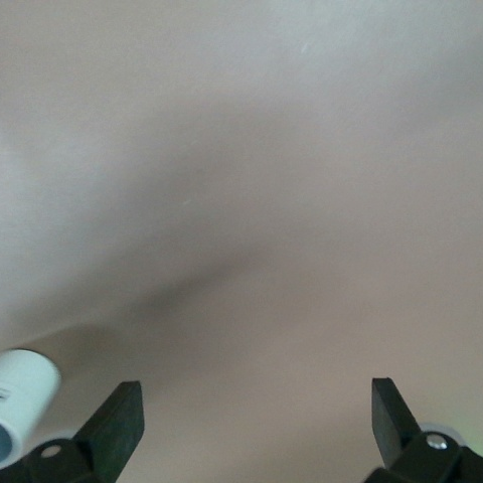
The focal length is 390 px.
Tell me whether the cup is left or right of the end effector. left
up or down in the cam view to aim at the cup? down
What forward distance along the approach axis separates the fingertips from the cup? 8.6 in
